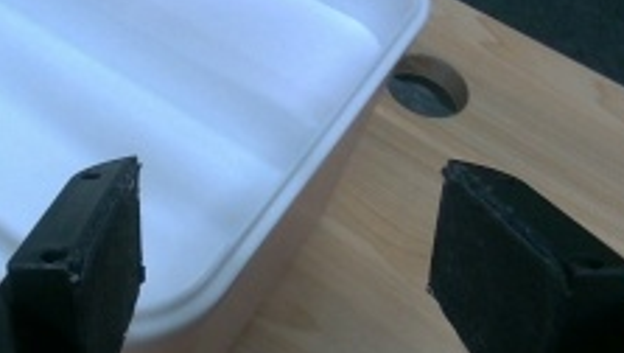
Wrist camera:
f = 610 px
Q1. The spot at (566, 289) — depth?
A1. approx. 2.8 inches

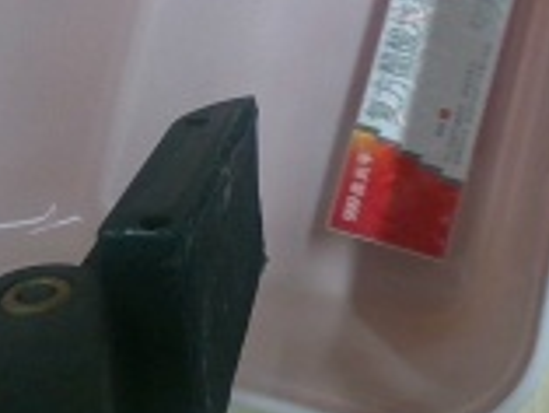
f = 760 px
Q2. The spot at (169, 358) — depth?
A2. approx. 3.1 inches

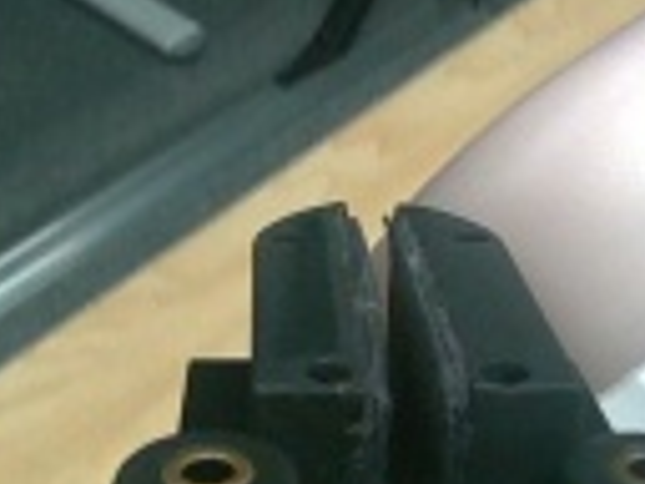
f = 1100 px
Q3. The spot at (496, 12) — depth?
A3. approx. 65.2 inches

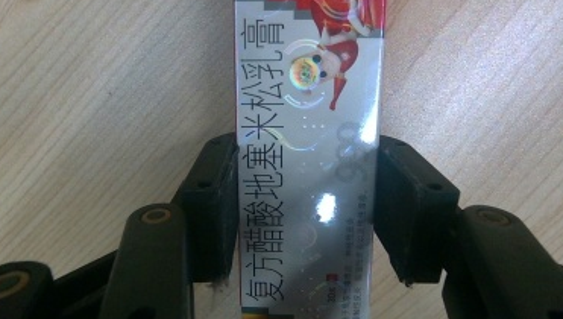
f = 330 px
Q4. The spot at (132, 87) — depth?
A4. approx. 4.5 inches

